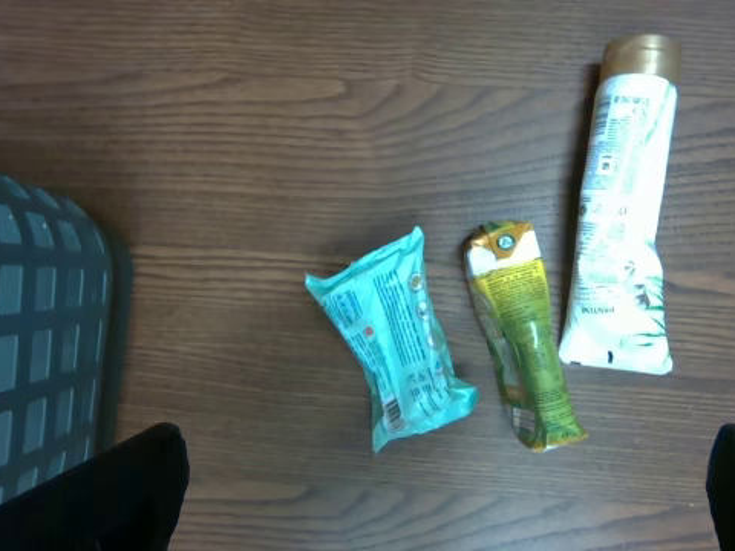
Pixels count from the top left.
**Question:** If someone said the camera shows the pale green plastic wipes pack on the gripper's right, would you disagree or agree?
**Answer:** Disagree

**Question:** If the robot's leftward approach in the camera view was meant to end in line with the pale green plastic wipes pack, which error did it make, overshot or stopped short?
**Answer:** Stopped short

